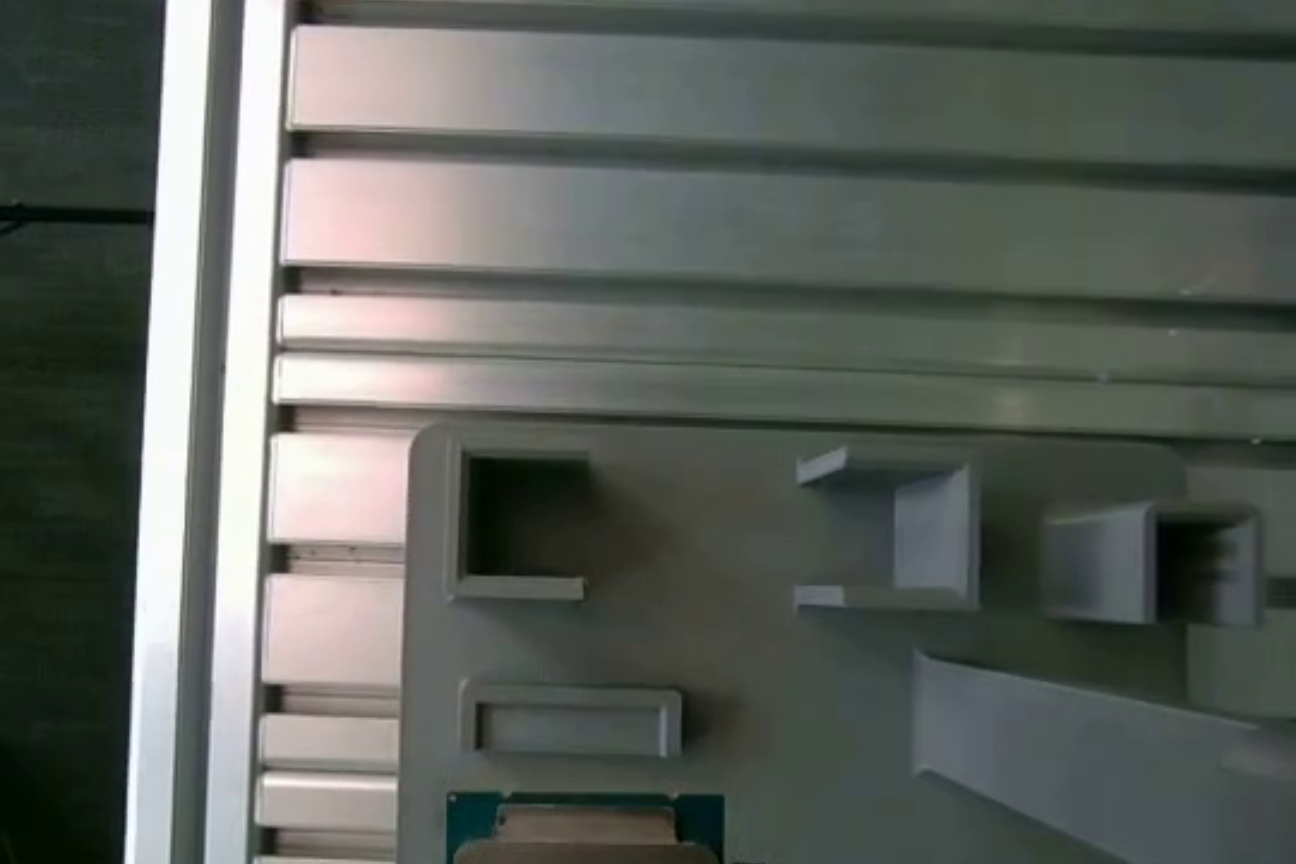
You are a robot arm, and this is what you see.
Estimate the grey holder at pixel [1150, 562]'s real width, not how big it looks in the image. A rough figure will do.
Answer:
Probably around 1 inch.
